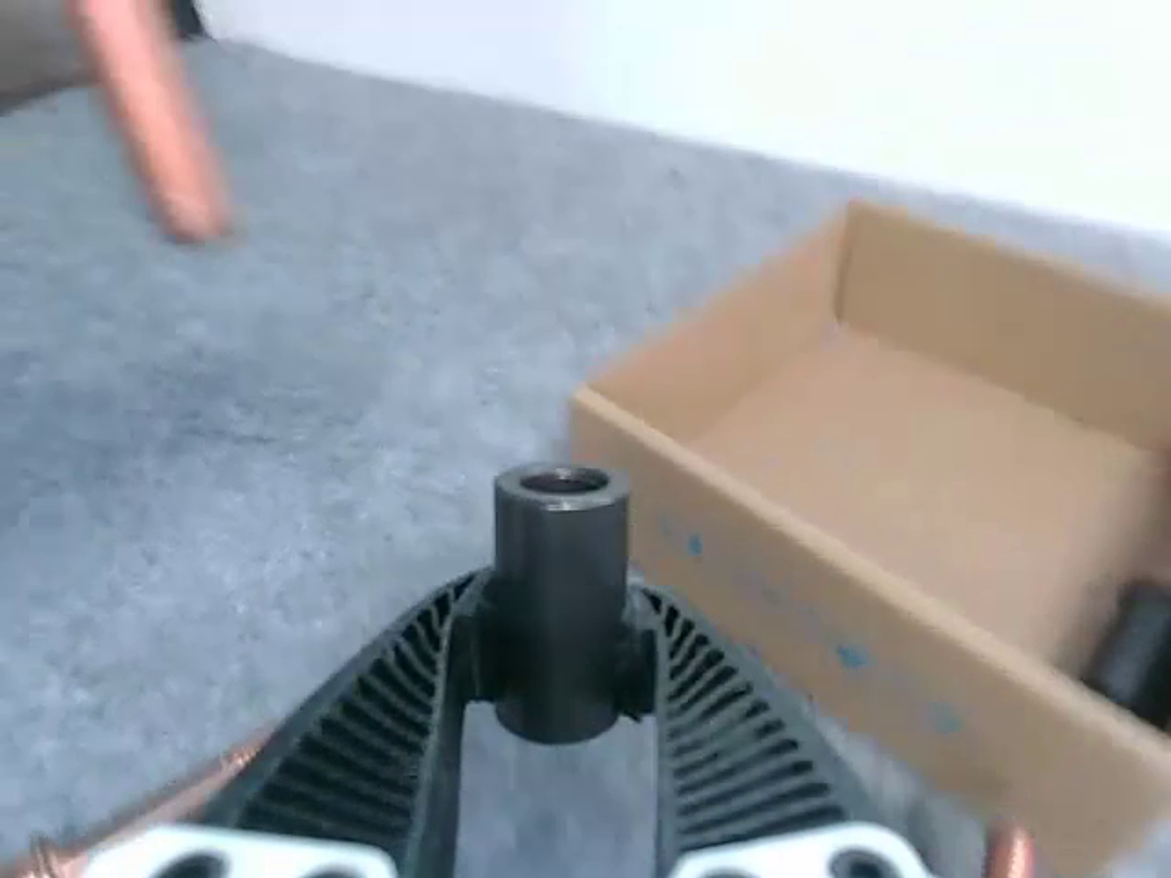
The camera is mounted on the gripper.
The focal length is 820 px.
[request] 3 centimeters wide hole, the upright black sleeve pass or not
(Y/N)
[reply] Y
[request] What's the camera's distance to the upright black sleeve? In cm, please. Just the number.
[reply] 11
[request] Figure out the length of the upright black sleeve. In cm, please. Just the number.
[reply] 4
[request] How far is the box at [732, 505] from the upright black sleeve at [560, 578]? In cm, please. Just the number.
[reply] 9
